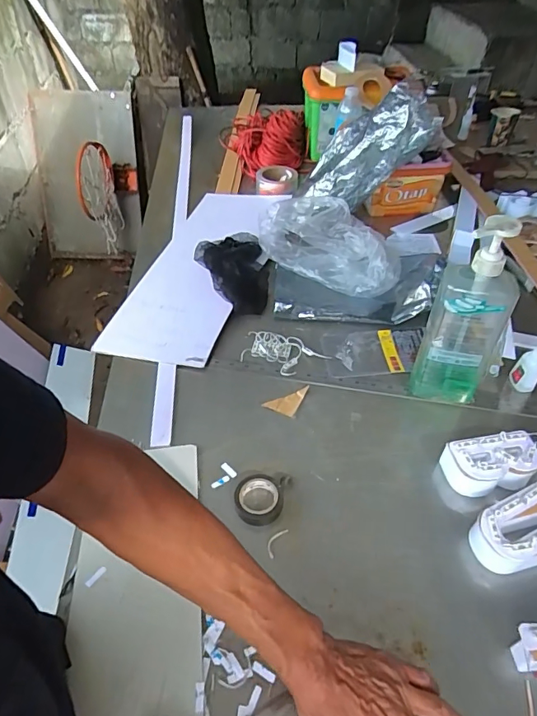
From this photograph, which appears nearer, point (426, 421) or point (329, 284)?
point (426, 421)

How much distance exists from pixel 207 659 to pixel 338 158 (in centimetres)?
93.7

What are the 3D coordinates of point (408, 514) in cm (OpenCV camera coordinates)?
(17.9, 20.0, 59.3)

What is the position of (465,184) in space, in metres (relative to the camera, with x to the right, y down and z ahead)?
(0.503, -0.441, 1.176)

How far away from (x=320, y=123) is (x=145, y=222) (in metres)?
1.18

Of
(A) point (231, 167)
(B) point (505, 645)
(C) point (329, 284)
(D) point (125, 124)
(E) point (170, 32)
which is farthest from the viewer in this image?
(D) point (125, 124)

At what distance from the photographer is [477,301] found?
22.21 inches

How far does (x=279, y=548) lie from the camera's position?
55.2cm

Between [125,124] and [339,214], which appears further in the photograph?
[125,124]

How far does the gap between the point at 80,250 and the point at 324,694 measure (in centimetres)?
215.2

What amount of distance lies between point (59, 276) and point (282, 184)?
1.43 m

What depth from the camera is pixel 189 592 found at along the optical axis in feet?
1.25

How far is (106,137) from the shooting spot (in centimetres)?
207.8

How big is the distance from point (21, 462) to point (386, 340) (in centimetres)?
61.1

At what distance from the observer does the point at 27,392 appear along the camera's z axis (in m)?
0.30

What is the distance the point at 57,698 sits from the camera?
363 millimetres

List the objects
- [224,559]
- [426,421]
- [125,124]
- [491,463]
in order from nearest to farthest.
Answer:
1. [224,559]
2. [491,463]
3. [426,421]
4. [125,124]

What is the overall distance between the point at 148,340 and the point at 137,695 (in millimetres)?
499

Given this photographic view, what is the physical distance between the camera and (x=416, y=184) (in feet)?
3.47

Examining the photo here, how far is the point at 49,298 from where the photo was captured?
209.9cm

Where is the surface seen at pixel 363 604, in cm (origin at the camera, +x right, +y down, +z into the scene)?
(10.4, 27.0, 51.1)

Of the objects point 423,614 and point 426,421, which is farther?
point 426,421

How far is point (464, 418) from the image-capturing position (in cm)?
69.0
